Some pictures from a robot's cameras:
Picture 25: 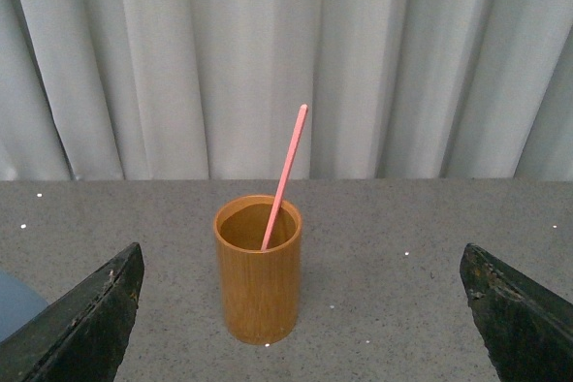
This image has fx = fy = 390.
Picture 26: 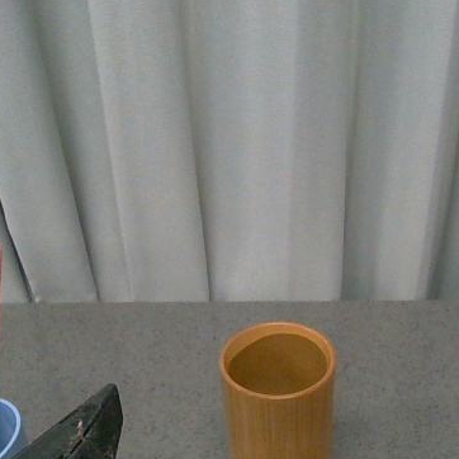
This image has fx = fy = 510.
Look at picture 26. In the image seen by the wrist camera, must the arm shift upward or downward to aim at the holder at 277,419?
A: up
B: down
B
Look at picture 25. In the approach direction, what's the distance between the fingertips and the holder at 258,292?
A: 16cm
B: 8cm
A
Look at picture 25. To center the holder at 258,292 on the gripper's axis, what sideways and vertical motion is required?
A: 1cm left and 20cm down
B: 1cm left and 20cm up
A
